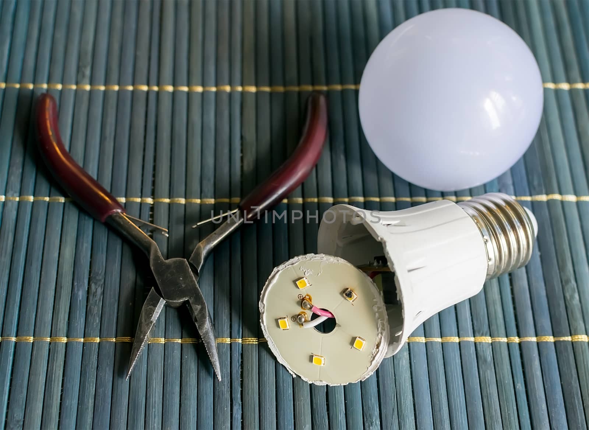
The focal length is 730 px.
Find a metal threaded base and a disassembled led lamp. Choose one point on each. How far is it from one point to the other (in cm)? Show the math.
Metal threaded base: pixel (502, 231), depth ≈ 23.5 cm
Disassembled led lamp: pixel (420, 282), depth ≈ 21.8 cm
Offset in the image plane ≈ 3.3 cm
Depth offset = 23.5 - 21.8 = 1.7 cm
Distance = √(offset in the image plane² + depth offset²) = √(3.3² + 1.7²) = 3.7 cm
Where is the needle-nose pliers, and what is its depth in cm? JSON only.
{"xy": [177, 268], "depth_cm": 24.3}
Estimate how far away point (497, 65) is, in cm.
23.2
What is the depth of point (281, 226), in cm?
26.1
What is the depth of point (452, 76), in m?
0.231
